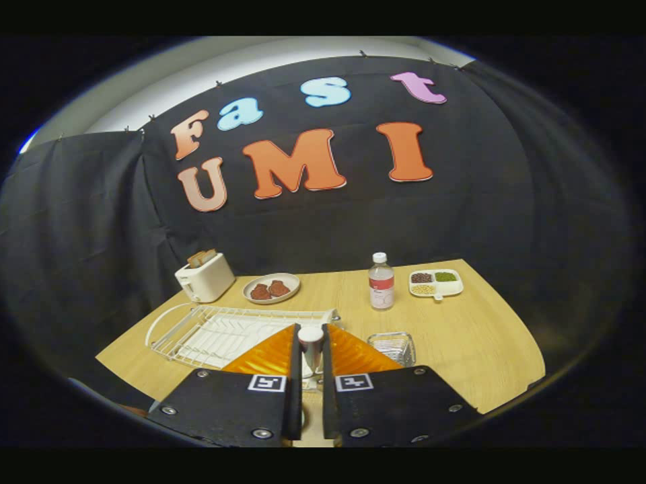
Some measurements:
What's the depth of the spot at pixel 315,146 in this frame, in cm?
That's 75 cm.
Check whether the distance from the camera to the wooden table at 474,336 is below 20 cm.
no
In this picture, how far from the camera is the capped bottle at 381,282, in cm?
That's 48 cm.
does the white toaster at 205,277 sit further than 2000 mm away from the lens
no
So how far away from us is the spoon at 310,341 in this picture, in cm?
About 11 cm.
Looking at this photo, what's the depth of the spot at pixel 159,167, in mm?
Around 881 mm.
